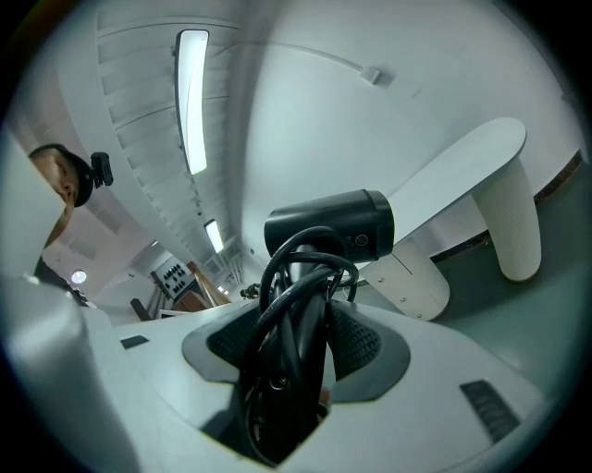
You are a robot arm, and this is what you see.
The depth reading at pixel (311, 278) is 94 mm.
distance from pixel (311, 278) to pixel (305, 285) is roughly 6 mm
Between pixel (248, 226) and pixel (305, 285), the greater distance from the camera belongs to pixel (248, 226).
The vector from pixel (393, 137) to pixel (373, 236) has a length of 963 mm.
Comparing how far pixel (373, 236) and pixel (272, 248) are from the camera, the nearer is pixel (373, 236).
